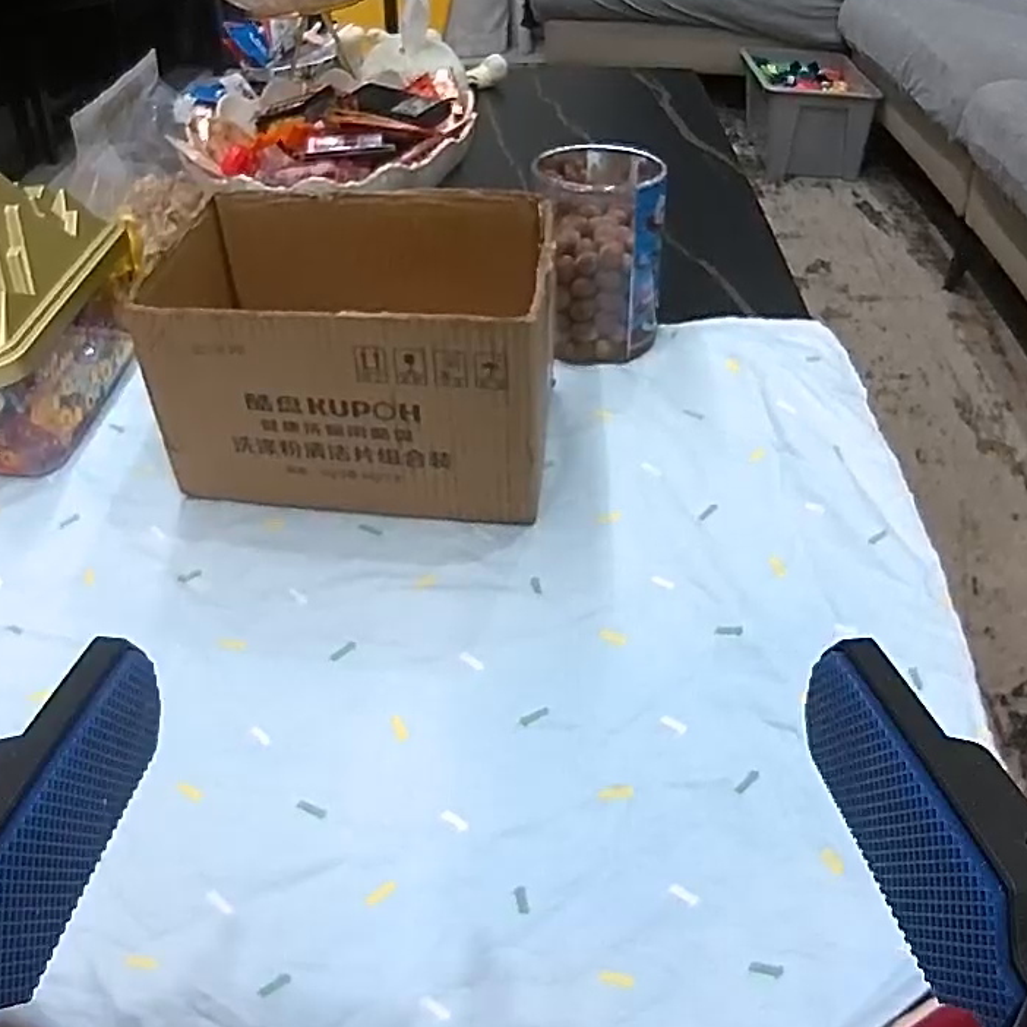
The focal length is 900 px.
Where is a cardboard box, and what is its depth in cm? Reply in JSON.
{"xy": [351, 348], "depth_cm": 47.4}
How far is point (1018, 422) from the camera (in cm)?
119.8
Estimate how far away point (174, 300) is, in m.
0.546
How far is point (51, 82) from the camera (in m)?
2.104
